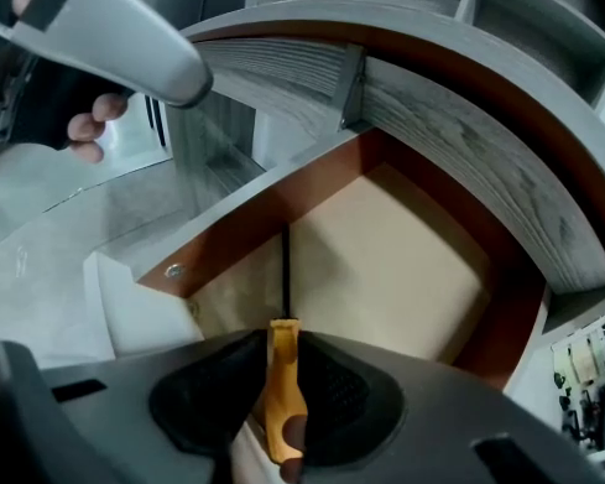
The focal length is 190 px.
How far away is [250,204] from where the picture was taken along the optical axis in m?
0.110

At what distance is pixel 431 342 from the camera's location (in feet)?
0.388

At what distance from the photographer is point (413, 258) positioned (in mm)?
147

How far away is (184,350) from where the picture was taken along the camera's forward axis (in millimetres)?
61

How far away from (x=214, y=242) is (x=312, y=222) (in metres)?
0.084

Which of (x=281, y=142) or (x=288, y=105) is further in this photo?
(x=281, y=142)

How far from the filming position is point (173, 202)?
76.8 centimetres

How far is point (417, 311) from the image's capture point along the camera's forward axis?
129 millimetres

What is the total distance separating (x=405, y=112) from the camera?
10.1cm

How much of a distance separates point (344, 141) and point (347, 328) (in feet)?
0.438

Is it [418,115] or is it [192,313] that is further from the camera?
[192,313]

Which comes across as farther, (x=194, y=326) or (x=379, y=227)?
(x=379, y=227)

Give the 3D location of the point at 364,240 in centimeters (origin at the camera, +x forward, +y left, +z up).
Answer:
(15.4, -5.2, 0.1)

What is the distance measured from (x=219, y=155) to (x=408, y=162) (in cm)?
74.2

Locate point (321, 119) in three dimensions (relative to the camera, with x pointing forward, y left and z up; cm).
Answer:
(12.9, -1.6, 9.4)

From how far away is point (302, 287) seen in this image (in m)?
0.140

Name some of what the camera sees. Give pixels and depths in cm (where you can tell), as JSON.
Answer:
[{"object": "screwdriver", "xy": [282, 391]}, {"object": "drawer", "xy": [399, 265], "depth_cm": 14.5}]

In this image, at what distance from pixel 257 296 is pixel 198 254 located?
5.6 cm
